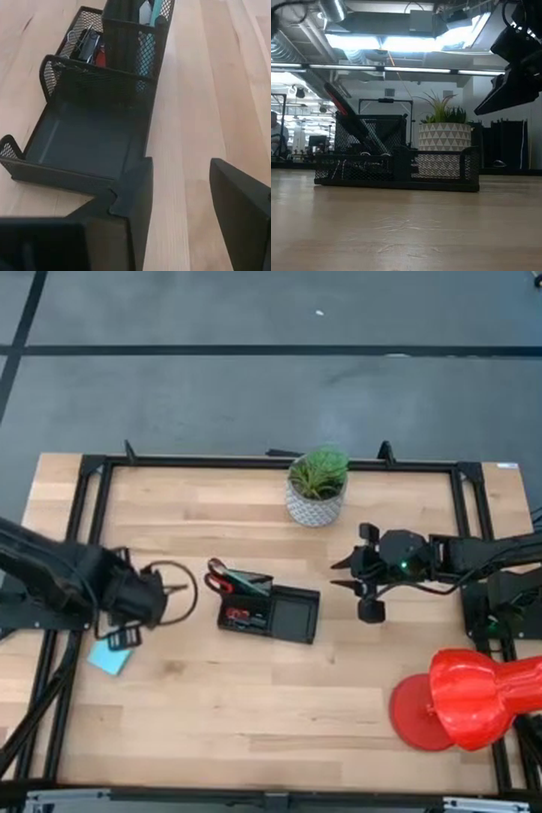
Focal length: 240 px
How much more forward travel do the fingers need to be level with the organizer @ (92, 98)? Round it.

16 centimetres.

Must the end effector translate rightward to align with the organizer @ (92, 98)? Answer yes or no.

No.

